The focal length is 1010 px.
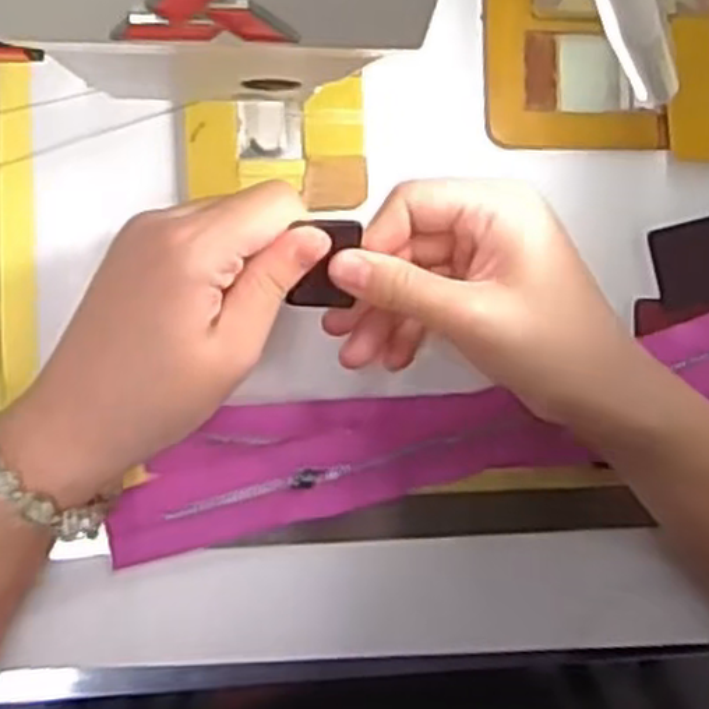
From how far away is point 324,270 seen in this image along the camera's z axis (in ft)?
1.183

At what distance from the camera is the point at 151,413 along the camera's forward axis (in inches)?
13.36

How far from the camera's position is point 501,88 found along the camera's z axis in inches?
16.25

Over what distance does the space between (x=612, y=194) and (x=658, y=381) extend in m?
0.102

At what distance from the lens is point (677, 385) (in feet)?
1.179

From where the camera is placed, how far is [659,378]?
35.6 centimetres

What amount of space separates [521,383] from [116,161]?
0.182 m

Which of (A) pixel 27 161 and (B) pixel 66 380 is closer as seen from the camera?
(B) pixel 66 380

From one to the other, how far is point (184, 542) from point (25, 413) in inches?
3.62

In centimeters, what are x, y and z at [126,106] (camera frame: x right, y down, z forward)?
(-9.0, -9.8, 39.5)

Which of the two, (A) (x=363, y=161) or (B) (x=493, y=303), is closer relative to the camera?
(B) (x=493, y=303)

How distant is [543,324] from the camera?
340 mm

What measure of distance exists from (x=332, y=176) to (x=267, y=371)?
3.26 inches

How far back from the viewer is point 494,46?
411mm

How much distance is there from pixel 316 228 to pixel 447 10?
0.411ft

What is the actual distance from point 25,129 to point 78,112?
0.021 meters

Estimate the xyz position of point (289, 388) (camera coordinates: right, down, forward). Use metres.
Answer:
(-0.026, 0.013, 0.402)

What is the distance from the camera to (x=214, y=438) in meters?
0.404

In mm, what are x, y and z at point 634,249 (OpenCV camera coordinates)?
(120, -45, 425)

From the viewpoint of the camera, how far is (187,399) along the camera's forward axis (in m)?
0.339

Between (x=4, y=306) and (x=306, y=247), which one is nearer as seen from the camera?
(x=306, y=247)
